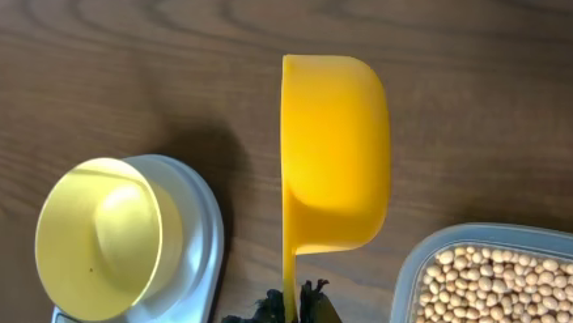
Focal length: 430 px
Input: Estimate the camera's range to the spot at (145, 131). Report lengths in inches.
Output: 16.3 inches
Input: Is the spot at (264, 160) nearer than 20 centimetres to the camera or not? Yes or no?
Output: No
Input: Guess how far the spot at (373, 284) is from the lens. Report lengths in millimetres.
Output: 313 millimetres
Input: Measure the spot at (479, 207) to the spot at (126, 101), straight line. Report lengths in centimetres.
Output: 33.9 centimetres
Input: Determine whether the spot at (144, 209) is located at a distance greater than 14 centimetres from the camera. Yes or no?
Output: Yes
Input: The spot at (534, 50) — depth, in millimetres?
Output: 308 millimetres
